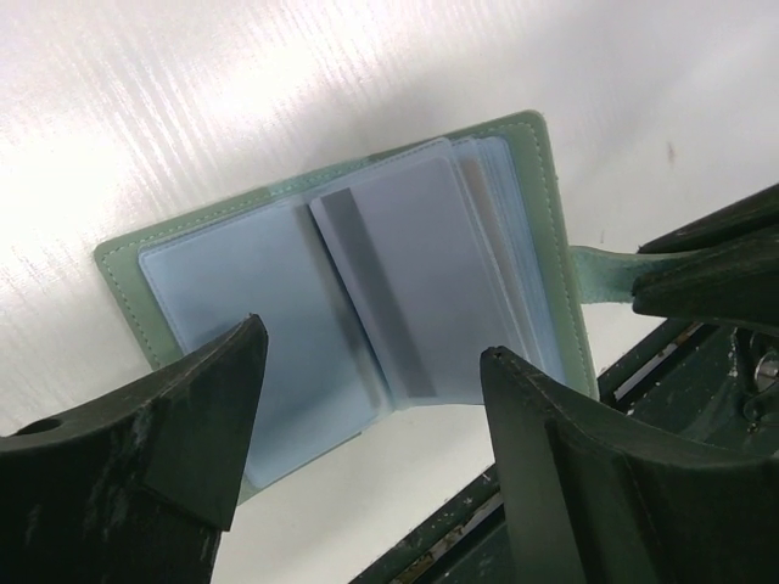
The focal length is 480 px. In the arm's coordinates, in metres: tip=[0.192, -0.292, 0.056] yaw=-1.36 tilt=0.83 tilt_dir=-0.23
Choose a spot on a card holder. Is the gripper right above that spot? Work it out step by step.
Card holder: pixel (306, 305)
Going straight down, the gripper lands at: (338, 336)
Gap right in the picture ~ -0.012 m
Gap up in the picture ~ 0.013 m
Picture right, in the arm's axes = (cos(yaw), sin(yaw)) = (cos(-1.36), sin(-1.36)) = (0.209, -0.978)
Picture up, in the arm's axes = (-sin(yaw), cos(yaw)) = (0.978, 0.209)
Move = gap right * picture right + gap up * picture up = -0.012 * (0.209, -0.978) + 0.013 * (0.978, 0.209) = (0.010, 0.014) m
Target = tip + move = (0.192, -0.292) + (0.010, 0.014) = (0.202, -0.278) m
Distance to move = sqrt(0.010**2 + 0.014**2) = 0.017 m
Lined up (within 0.02 m)? 0.017 < 0.02, so yes
